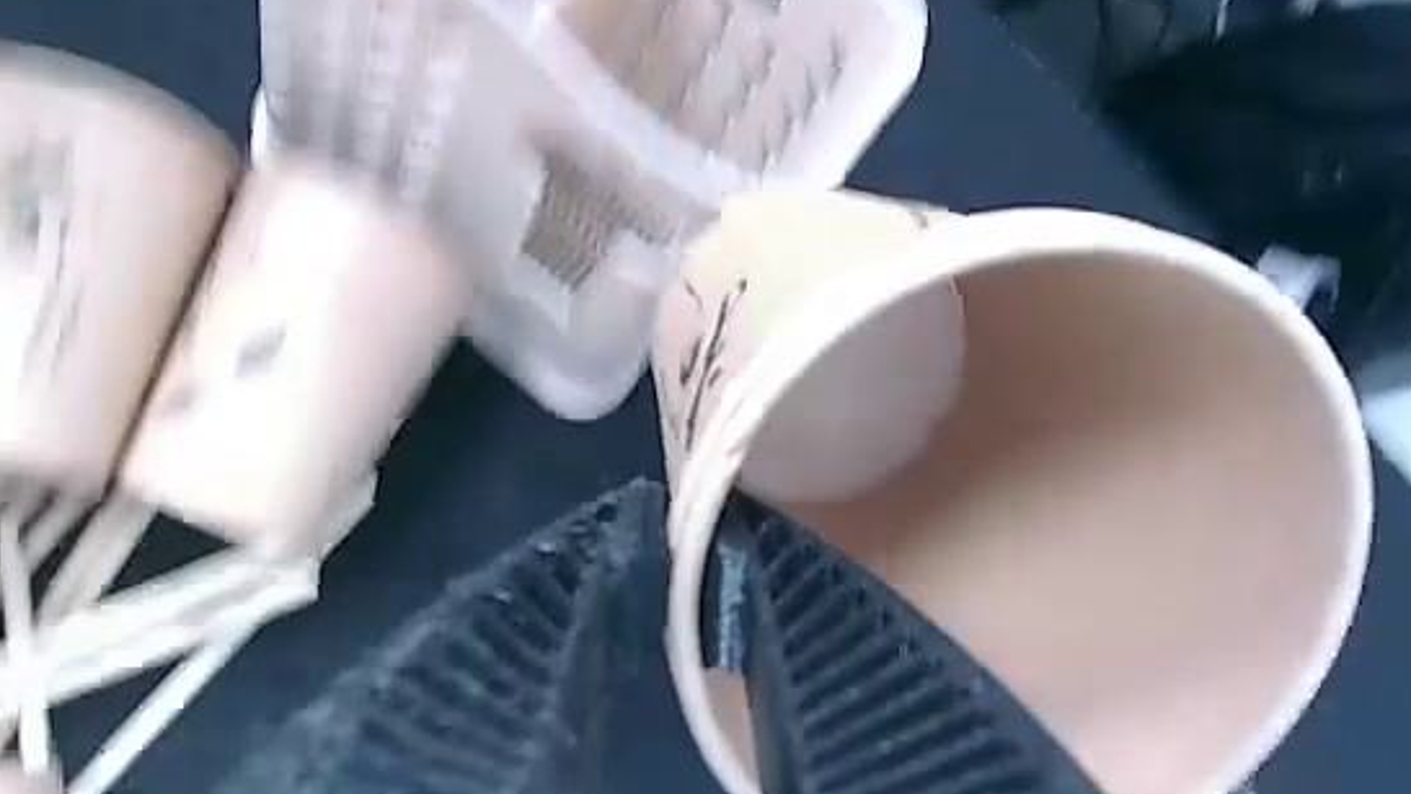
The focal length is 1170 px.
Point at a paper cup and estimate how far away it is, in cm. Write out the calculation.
Position in the image: (329, 303)
Opposite edges: (229, 536), (376, 194)
Size in the image = √((376 - 229)² + (536 - 194)²) = 372 px
Real size ≈ 8.8 cm
Distance from the camera = focal length × real size / size in the image = 1170 × 8.8 / 372 = 27.7 cm
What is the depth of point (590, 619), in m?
0.107
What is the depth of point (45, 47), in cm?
34.1
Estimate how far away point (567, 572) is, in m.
0.112
